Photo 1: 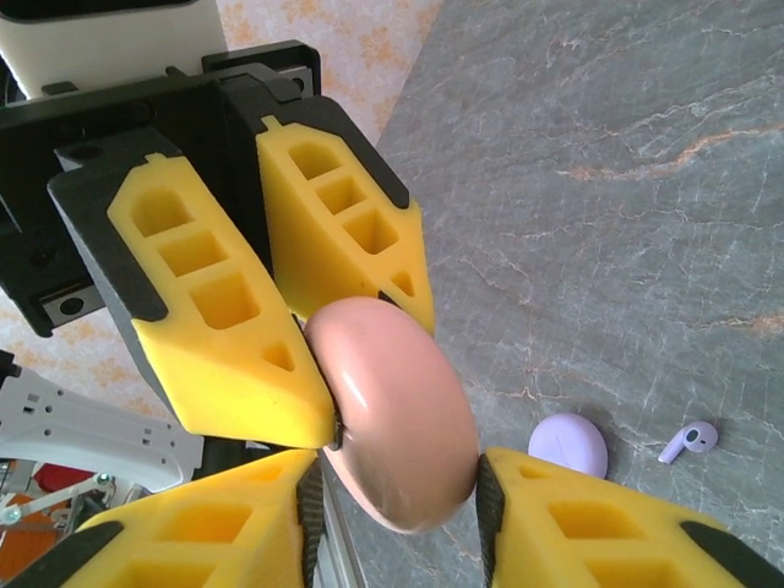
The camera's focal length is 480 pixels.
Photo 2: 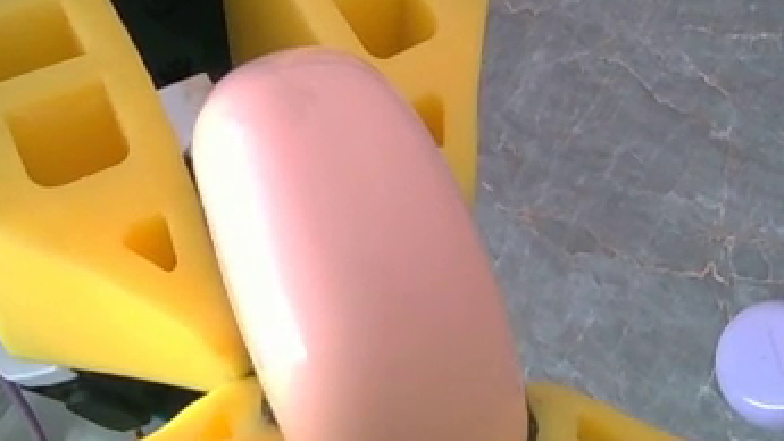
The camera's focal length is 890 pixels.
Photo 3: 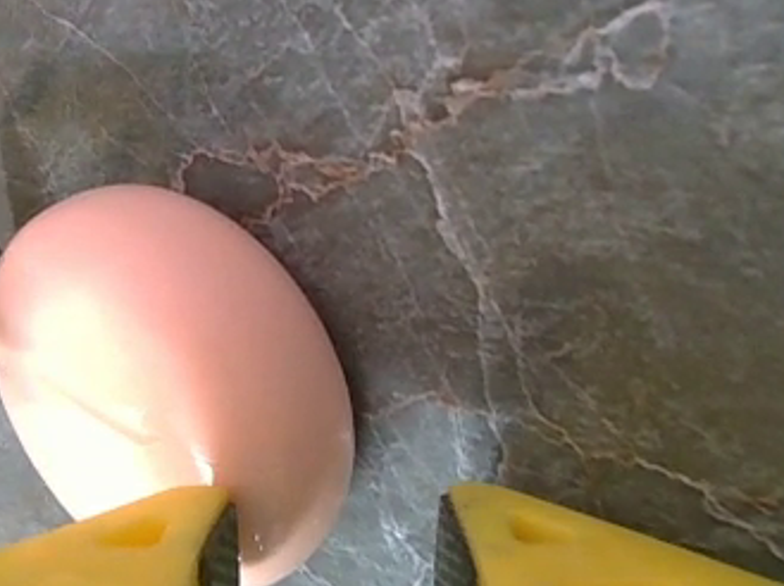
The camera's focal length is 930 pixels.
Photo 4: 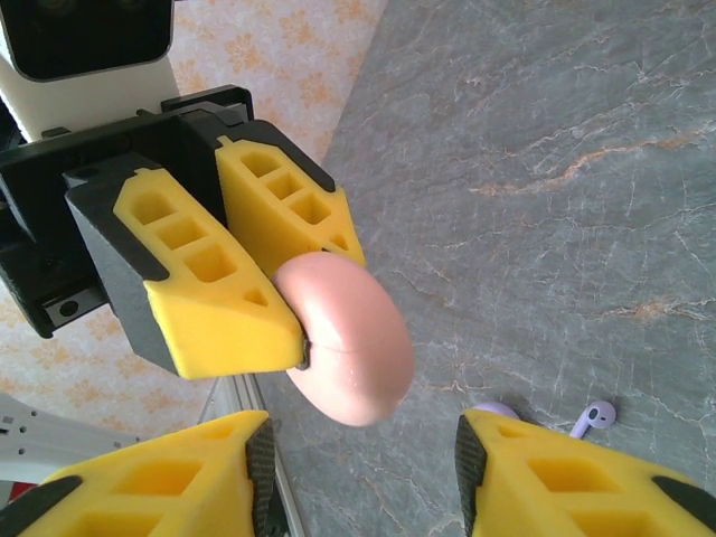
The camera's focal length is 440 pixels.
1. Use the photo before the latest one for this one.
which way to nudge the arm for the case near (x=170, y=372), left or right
Left, judging by the image.
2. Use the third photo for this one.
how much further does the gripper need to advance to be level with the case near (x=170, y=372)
Around 8 mm forward.
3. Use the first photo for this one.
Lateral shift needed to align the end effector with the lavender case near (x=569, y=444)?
Estimate: 99 mm to the right.
